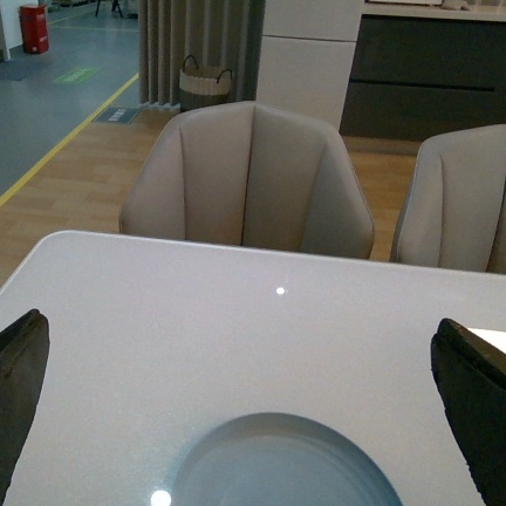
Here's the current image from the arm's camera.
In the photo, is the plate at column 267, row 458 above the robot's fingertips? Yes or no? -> No
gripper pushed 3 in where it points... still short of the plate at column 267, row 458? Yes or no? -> Yes
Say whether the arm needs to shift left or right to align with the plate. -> Right
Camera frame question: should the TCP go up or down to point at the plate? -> Down
